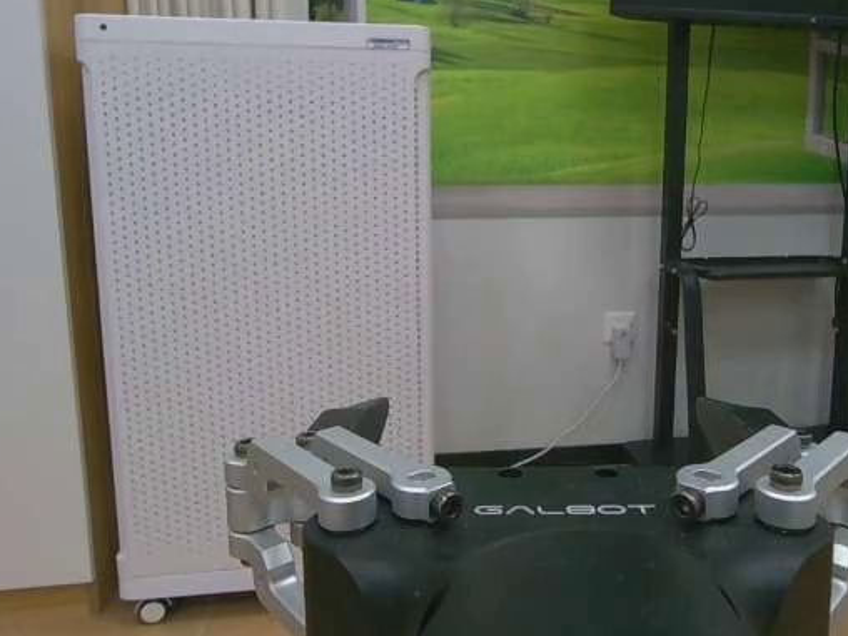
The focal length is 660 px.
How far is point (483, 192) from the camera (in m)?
1.693
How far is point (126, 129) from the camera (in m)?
1.067
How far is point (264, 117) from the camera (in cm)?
109.2
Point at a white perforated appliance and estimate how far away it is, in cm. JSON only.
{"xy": [259, 302], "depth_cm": 113.4}
